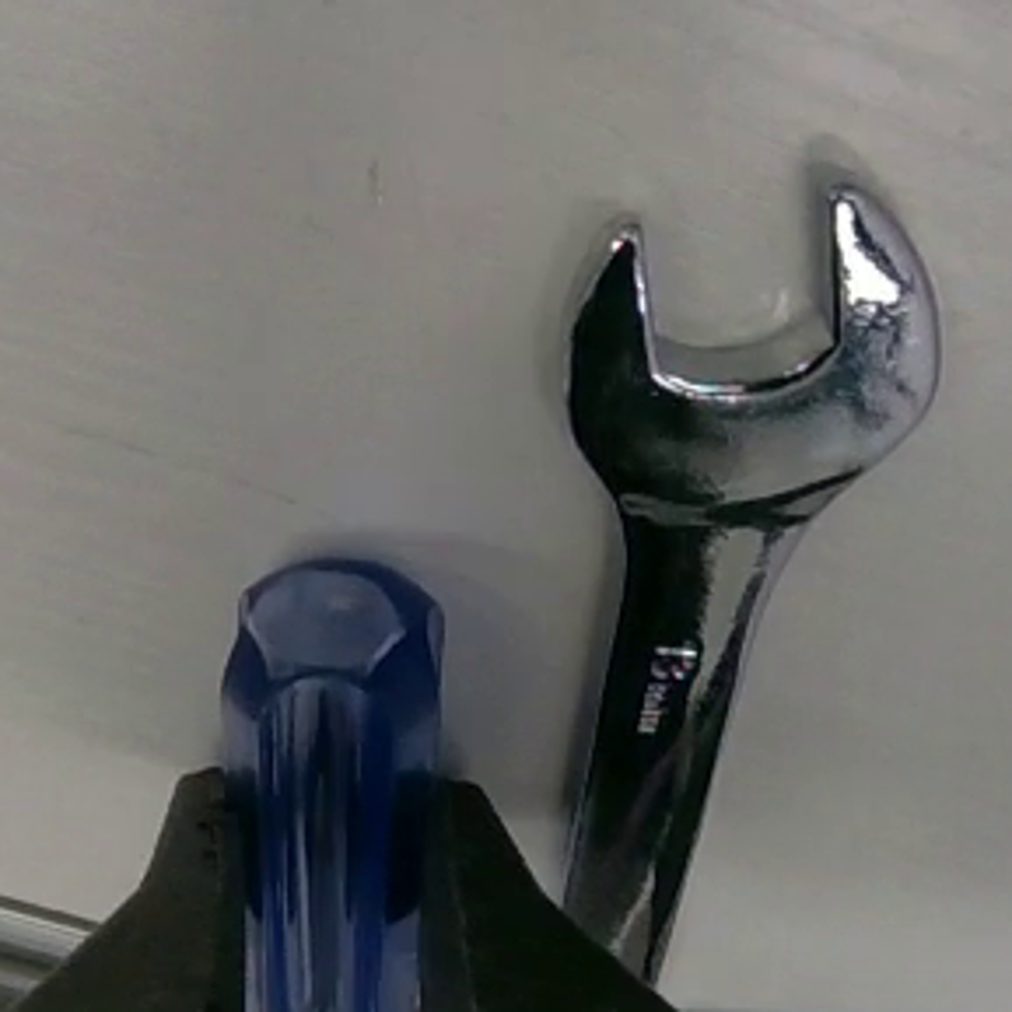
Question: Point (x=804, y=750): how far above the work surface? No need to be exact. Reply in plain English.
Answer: It's 0 cm up.

